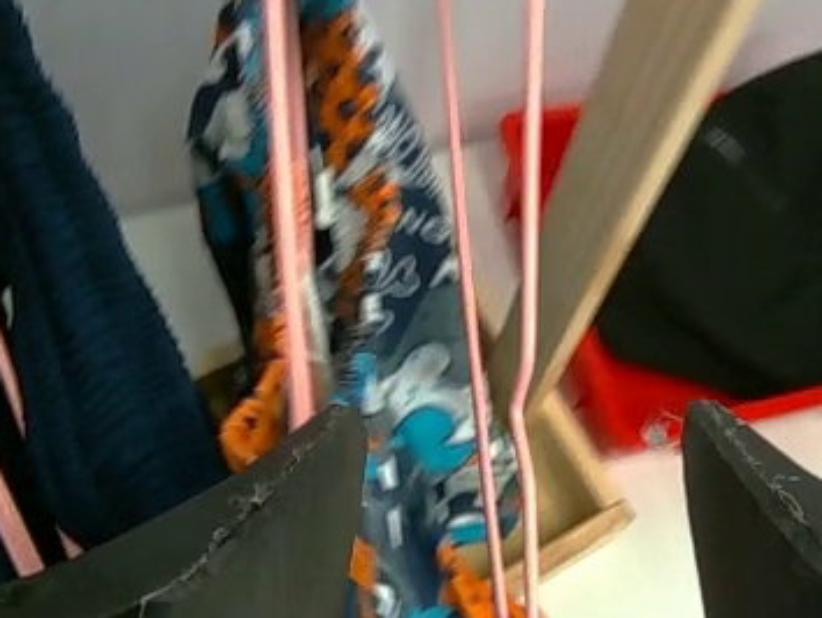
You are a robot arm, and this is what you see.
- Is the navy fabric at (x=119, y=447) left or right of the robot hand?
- left
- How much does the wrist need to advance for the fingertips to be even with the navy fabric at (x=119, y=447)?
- 0.044 metres
